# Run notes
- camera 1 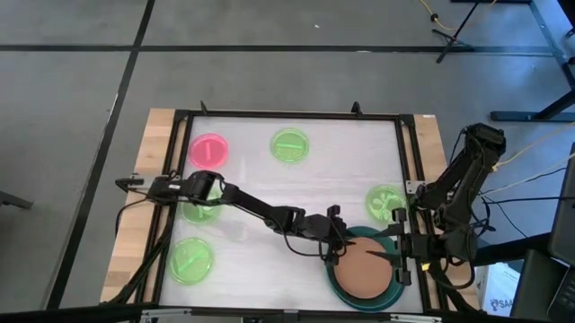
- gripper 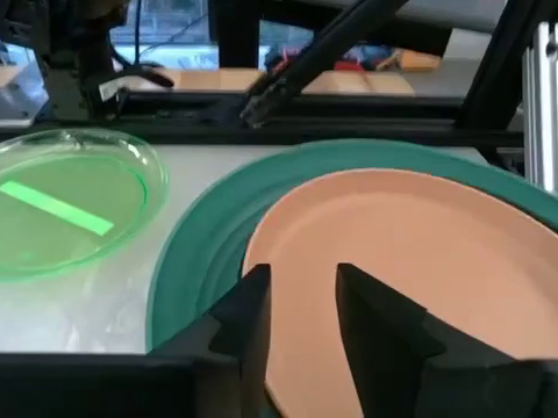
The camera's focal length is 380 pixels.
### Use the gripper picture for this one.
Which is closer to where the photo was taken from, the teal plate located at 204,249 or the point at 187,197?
The teal plate located at 204,249.

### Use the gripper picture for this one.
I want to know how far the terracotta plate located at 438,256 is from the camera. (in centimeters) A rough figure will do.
22 centimetres.

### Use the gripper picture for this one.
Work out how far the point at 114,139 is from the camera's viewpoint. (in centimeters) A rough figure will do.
30 centimetres.

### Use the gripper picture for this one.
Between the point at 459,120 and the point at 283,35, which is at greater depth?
The point at 283,35.

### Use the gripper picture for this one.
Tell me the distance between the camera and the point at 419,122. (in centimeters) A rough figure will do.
36 centimetres.

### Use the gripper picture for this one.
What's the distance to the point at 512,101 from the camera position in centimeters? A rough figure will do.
33 centimetres.

